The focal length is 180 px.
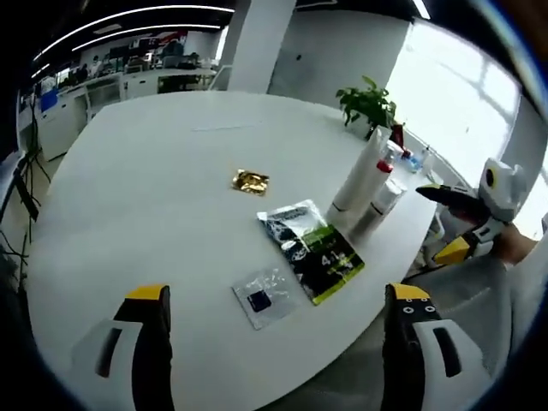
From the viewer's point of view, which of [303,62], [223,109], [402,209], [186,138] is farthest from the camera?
[303,62]

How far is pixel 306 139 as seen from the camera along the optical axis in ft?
1.912

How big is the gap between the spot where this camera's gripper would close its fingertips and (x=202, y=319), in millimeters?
112

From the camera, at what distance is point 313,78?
2.463 metres

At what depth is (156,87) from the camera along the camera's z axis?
141.0cm

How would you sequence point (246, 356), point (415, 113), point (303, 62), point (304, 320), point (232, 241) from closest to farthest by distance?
1. point (246, 356)
2. point (304, 320)
3. point (232, 241)
4. point (415, 113)
5. point (303, 62)

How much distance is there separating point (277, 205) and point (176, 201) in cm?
17.1

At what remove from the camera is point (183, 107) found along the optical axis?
22.52 inches

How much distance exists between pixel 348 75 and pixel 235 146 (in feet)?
8.754

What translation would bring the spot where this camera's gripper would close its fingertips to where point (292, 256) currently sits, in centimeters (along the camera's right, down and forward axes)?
(2.3, 2.0, 12.0)

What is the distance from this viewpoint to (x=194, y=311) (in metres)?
0.159

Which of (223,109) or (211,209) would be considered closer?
(211,209)

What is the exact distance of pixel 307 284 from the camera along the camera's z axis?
0.718ft

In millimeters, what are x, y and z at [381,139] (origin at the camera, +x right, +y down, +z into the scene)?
(147, -93, 216)

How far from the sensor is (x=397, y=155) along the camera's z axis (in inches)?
9.88

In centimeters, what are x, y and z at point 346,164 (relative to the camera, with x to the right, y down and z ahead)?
(21.4, -12.7, 53.1)

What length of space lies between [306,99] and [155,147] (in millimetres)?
3038

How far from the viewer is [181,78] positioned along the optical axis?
2.164 meters

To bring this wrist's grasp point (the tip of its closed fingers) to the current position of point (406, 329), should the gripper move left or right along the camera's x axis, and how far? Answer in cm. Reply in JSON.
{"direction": "right", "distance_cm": 5.5}

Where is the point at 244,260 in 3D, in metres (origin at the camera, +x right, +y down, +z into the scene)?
(-0.043, 0.071, 0.223)

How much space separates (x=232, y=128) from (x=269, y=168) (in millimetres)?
217

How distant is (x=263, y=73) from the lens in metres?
2.324

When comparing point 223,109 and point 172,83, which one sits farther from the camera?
point 172,83

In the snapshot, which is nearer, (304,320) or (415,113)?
(304,320)

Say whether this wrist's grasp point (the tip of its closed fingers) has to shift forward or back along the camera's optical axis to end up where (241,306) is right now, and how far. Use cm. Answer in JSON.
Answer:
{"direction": "forward", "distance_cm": 5.5}

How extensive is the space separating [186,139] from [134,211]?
24.8 centimetres

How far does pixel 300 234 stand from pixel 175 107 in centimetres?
67.6
